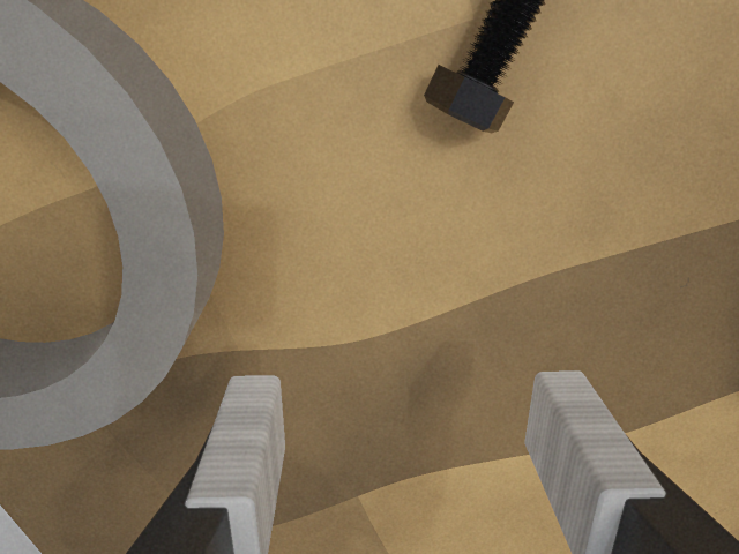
Query: The bolt at x=477, y=81 and point x=40, y=369: which is further from the camera?
Result: point x=40, y=369
Query: Point x=88, y=57 and point x=398, y=61: which is further from the camera?
Result: point x=398, y=61
Query: Point x=192, y=43 and point x=247, y=324: which is further from the camera?
Result: point x=247, y=324
